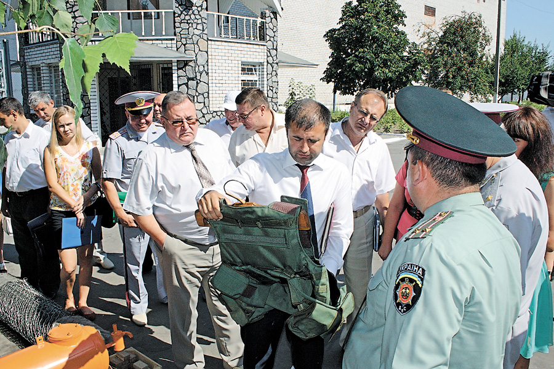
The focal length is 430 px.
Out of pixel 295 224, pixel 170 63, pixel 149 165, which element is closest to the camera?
pixel 295 224

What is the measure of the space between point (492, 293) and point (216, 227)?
50.8 inches

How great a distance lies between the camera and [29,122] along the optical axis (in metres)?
4.54

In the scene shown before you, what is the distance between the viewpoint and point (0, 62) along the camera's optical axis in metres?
6.17

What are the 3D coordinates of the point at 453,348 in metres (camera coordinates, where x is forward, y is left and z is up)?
(1.33, -0.55, -0.51)

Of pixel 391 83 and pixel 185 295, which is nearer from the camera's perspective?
pixel 185 295

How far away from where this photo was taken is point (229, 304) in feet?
7.32

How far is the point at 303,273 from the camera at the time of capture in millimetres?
2033

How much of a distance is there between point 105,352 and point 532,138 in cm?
300

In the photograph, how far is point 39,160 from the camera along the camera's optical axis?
14.4 feet

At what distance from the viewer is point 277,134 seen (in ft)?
13.7

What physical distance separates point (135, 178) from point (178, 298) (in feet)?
2.99

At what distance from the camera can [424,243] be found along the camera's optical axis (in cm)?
131

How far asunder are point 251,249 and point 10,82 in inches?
270

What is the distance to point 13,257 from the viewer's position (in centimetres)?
561

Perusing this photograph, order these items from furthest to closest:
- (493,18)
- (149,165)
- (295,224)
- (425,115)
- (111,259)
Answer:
(493,18)
(111,259)
(149,165)
(295,224)
(425,115)

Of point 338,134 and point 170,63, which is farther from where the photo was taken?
point 170,63

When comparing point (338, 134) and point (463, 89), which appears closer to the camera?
point (338, 134)

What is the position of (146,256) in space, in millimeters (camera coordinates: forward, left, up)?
(5117, 1551, -850)

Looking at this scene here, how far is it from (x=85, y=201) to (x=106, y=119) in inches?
568

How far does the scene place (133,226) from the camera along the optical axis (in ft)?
12.4

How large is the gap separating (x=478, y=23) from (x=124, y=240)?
88.8ft

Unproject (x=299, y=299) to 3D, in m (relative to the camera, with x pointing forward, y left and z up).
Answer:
(2.04, -0.11, -0.54)
